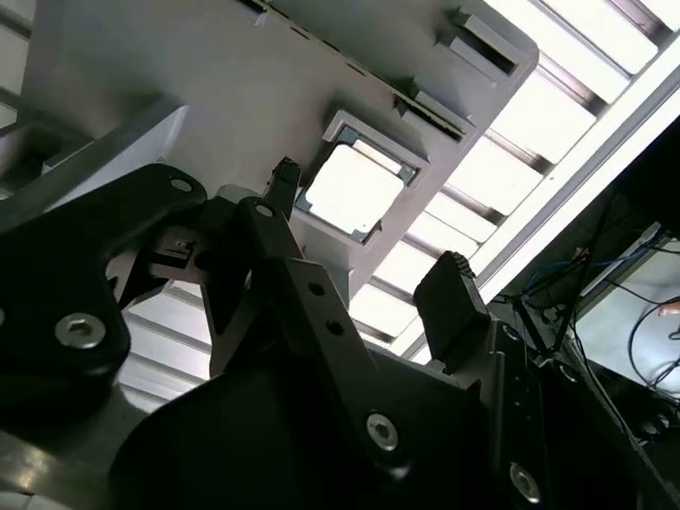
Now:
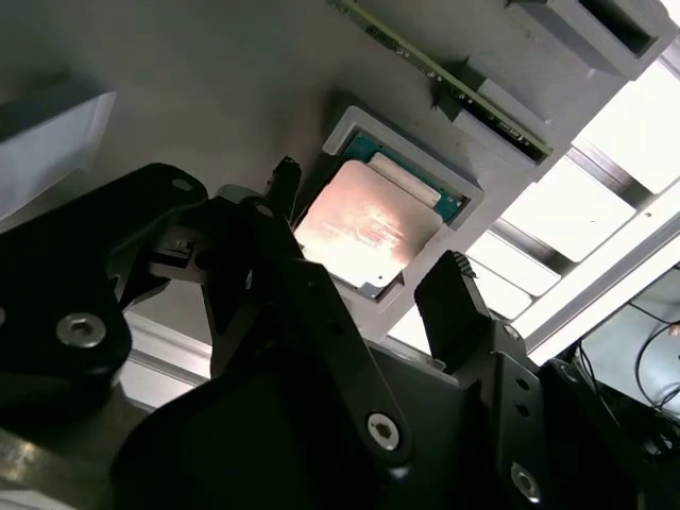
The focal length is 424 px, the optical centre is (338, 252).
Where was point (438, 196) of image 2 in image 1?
[399, 167]
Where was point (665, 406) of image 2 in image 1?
[659, 385]
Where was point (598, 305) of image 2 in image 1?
[527, 248]
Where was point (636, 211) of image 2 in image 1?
[543, 177]
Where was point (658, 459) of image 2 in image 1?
[656, 439]
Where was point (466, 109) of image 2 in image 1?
[410, 110]
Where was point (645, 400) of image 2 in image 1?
[640, 379]
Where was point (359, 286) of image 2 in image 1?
[350, 233]
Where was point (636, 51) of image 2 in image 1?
[508, 72]
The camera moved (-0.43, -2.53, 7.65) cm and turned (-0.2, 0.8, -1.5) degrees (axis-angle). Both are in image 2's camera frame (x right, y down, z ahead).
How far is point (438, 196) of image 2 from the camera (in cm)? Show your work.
Same point in image 1: (399, 167)
Lens distortion: small
Corrected for the turn = (399, 167) rotated by (0.2, -0.8, 1.5) degrees = (395, 167)
Parallax in x = 395 - 438 = -43 px
Pixels from centre = 395 - 338 = 57 px
Depth = (focal length · move right - pixels from centre · move ahead) / parallax = (424 · (-0.43) - 57 · 7.65) / (-43) = (-182.32 - 436.05) / (-43) = -618.37 / (-43) = 14.4 cm
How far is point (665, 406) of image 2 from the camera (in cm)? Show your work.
Same point in image 1: (659, 385)
Lens distortion: small
Corrected for the turn = (659, 385) rotated by (0.2, -0.8, 1.5) degrees = (646, 390)
Parallax in x = 646 - 665 = -19 px
Pixels from centre = 646 - 338 = 308 px
Depth = (focal length · move right - pixels from centre · move ahead) / parallax = (424 · (-0.43) - 308 · 7.65) / (-19) = (-182.32 - 2356.2) / (-19) = -2538.52 / (-19) = 133.6 cm
